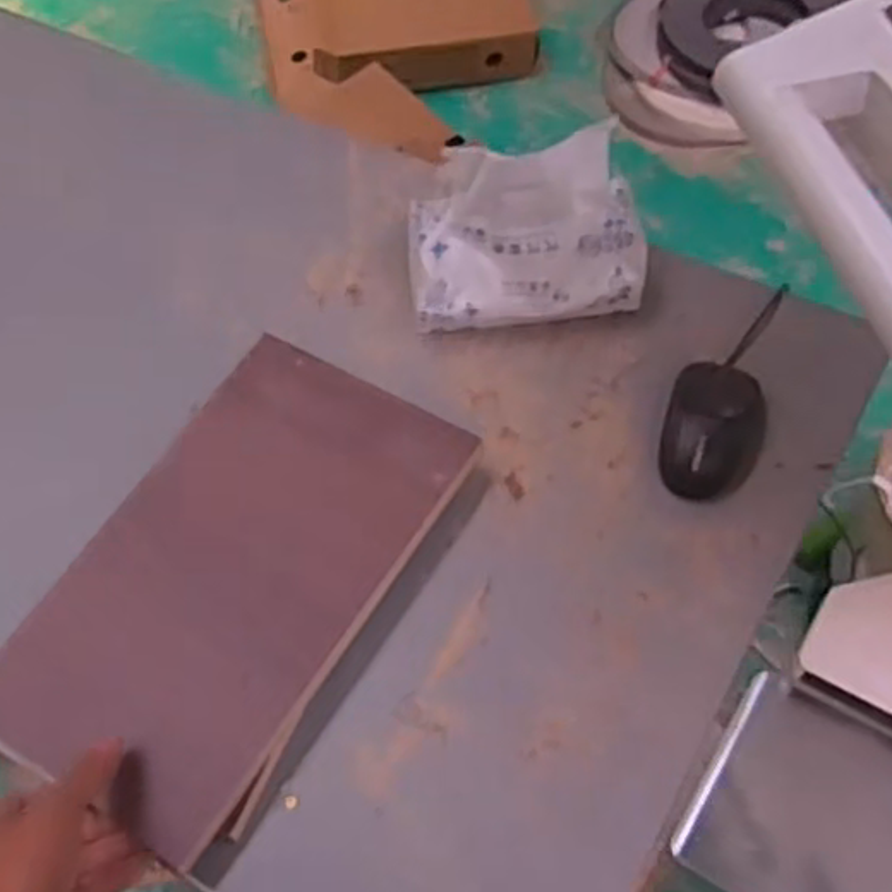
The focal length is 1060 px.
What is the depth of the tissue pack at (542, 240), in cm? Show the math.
Opposite edges: (407, 226), (643, 228)
True span ≈ 17.8 cm
Apparent span = √((643 − 407)² + (228 − 226)²) = 236 px
Distance from the camera = focal length × true span / apparent span = 1060 × 17.8 / 236 = 79.9 cm
